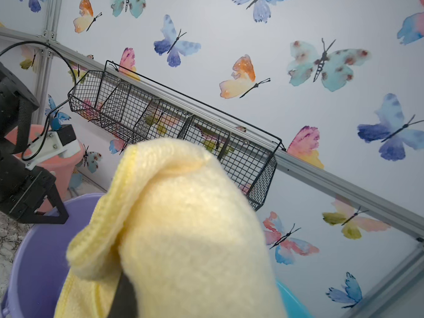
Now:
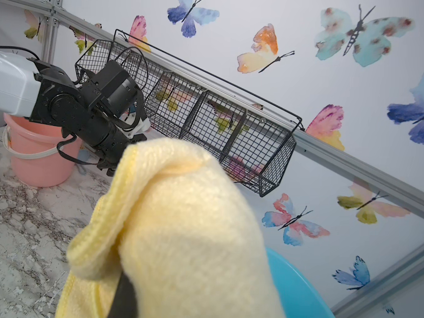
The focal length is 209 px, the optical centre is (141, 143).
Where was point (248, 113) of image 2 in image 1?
[232, 136]
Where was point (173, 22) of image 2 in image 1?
[160, 53]
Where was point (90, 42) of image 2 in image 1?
[82, 71]
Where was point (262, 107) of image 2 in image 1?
[245, 129]
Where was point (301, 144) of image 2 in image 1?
[283, 164]
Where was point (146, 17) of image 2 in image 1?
[134, 49]
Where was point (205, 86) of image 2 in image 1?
[191, 111]
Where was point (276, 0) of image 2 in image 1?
[250, 34]
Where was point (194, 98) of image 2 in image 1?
[181, 122]
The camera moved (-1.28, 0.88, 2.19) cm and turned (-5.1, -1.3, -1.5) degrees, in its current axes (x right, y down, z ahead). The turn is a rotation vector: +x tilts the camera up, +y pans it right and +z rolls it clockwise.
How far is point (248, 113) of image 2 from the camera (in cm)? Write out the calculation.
Same point in image 1: (232, 136)
Lens distortion: small
Corrected for the turn = (232, 136) rotated by (5.1, 1.3, 1.5) degrees = (239, 120)
Disparity in x = 239 - 248 = -9 px, too small to triangulate
Depth: about 53.7 cm
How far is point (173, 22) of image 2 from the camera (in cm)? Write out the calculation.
Same point in image 1: (160, 53)
Lens distortion: small, but non-square pixels can throw off triangulation
Depth: about 58.9 cm
